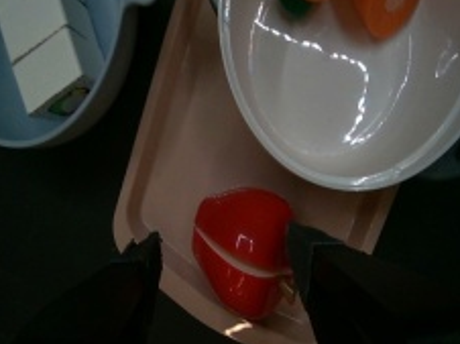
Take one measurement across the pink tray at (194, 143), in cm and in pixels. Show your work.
Real size: about 16.6 cm
Opposite edges: (145, 113), (384, 222)
Size in pixels = sqrt((384 - 145)^2 + (222 - 113)^2) = 263 px
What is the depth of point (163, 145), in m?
0.23
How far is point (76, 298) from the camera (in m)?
0.09
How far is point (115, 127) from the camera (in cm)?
23.9
